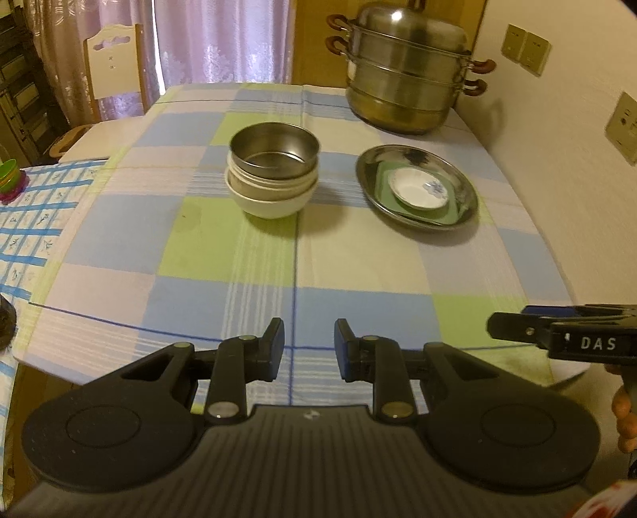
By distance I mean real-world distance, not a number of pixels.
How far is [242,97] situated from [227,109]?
7.6 centimetres

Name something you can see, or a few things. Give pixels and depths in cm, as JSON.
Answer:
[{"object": "white chair", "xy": [114, 67], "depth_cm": 105.4}, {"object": "steel plate", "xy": [416, 185], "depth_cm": 48.5}, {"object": "checked tablecloth", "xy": [238, 258], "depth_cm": 37.1}, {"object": "large tiered steel steamer pot", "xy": [409, 67], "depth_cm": 48.0}]

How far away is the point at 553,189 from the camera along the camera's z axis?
41.9 cm

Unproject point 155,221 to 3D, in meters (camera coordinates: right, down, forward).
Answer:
(-0.229, -0.046, 0.397)

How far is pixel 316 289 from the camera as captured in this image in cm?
35.3

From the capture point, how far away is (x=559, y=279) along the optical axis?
389 millimetres

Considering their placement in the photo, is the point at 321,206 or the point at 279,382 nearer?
the point at 279,382

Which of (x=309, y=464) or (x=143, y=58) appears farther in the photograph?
(x=143, y=58)

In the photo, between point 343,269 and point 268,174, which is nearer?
point 268,174

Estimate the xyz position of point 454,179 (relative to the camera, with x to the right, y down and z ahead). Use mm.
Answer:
(259, -130, 480)

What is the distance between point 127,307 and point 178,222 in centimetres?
14.5

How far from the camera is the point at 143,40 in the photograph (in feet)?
3.308

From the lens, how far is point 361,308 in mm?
340

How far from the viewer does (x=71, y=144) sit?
1.404 metres

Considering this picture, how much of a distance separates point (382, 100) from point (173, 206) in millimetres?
457

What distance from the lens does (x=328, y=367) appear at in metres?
0.293

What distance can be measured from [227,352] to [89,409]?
0.049 m

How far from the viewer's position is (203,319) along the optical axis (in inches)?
12.36
